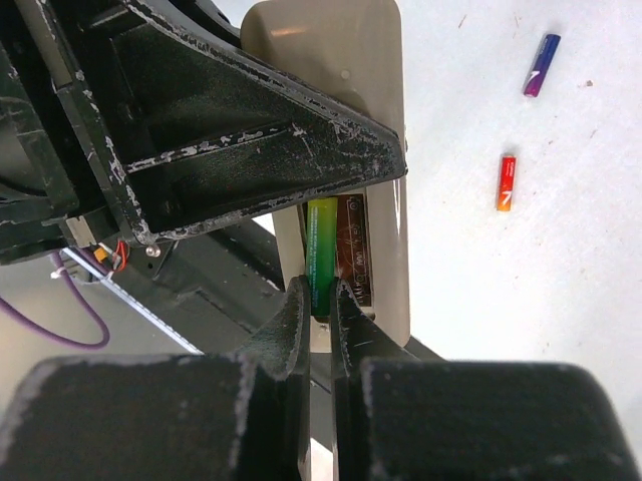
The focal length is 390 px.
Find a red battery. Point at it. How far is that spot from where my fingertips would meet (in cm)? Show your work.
Where the fingertips would meet: pixel (322, 287), depth ≈ 14.9 cm
Red battery: pixel (507, 179), depth ≈ 30.9 cm
Forward = object depth − fingertip depth = 30.9 − 14.9 = 16.0 cm
Right of the fingertips ≈ 14.5 cm
Down from the fingertips ≈ -6.7 cm
Distance = √(forward² + right² + down²) = √(16.0² + 14.5² + (-6.7)²) = 22.6 cm
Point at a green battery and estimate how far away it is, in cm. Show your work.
Pixel: (322, 209)
Edge pixels: (306, 256), (335, 257)
Apparent size = √((335 − 306)² + (257 − 256)²) = 29 px
Actual size ≈ 1.0 cm
Distance = focal length × actual size / apparent size = 390 × 1.0 / 29 = 13.4 cm
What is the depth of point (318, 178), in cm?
11.8
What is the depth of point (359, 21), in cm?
10.9
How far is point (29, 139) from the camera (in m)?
0.11
